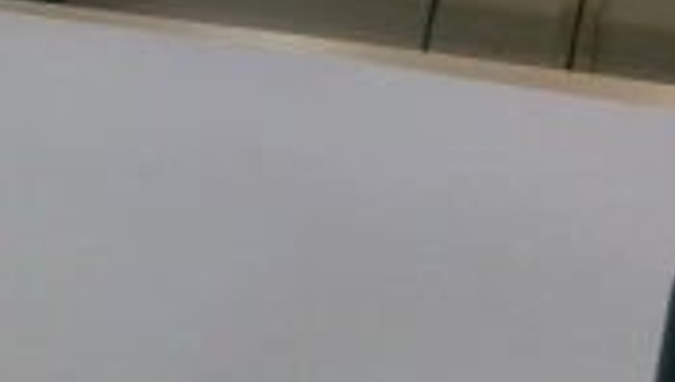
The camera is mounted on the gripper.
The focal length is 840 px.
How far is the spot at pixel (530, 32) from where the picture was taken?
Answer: 154.1 centimeters.
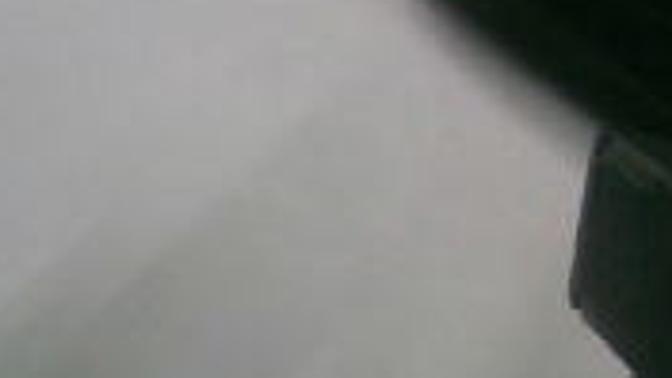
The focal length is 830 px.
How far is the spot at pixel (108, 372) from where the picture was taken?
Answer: 12.6 centimeters.
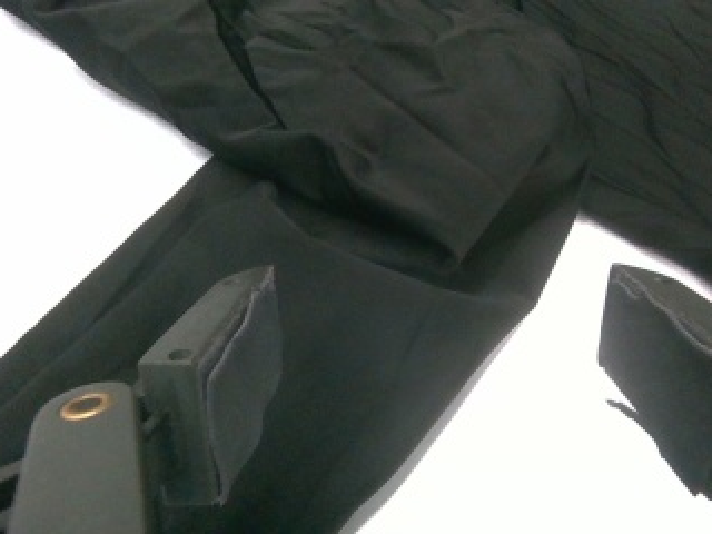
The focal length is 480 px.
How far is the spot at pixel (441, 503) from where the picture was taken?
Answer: 13.9 centimeters.
